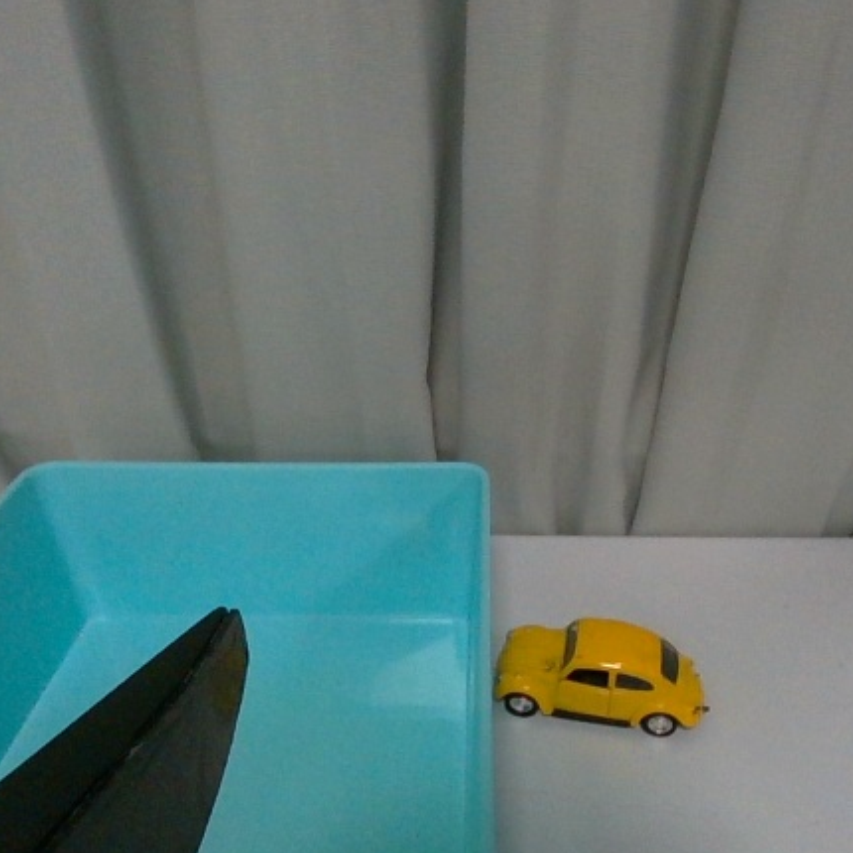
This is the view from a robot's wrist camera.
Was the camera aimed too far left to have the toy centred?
yes
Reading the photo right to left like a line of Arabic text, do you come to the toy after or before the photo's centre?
before
